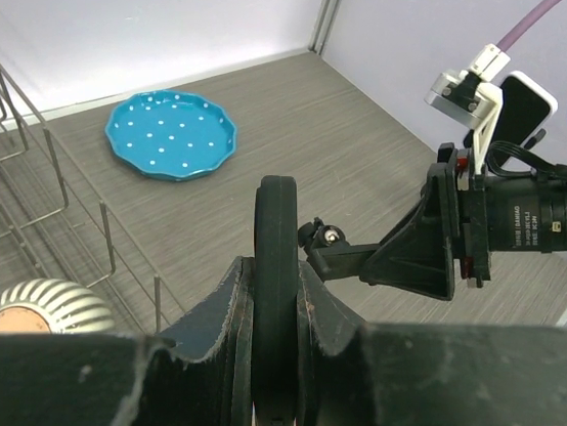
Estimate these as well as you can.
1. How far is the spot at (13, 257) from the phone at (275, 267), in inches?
approximately 18.6 in
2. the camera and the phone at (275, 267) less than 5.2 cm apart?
no
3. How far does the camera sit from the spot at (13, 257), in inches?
approximately 18.2 in
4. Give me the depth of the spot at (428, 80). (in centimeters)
approximately 79.8 cm
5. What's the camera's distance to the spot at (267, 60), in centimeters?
approximately 85.9 cm
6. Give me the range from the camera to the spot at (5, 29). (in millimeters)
approximately 521 mm
